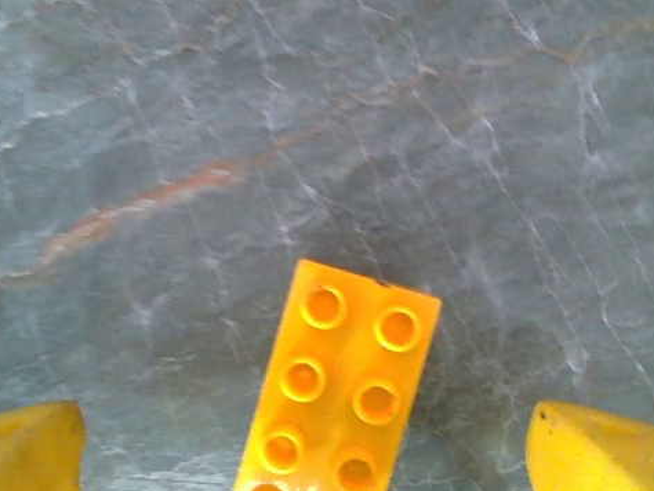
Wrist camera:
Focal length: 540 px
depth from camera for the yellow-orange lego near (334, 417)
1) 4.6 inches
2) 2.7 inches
1

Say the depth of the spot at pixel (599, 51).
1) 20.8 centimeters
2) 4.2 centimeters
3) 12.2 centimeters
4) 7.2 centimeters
3

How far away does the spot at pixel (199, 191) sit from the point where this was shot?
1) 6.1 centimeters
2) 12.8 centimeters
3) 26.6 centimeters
2

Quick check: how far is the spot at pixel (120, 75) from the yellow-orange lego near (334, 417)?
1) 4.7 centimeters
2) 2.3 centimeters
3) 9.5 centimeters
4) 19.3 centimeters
3

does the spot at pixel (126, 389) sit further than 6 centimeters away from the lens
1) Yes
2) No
1

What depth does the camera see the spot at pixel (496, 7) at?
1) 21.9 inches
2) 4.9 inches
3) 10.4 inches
2

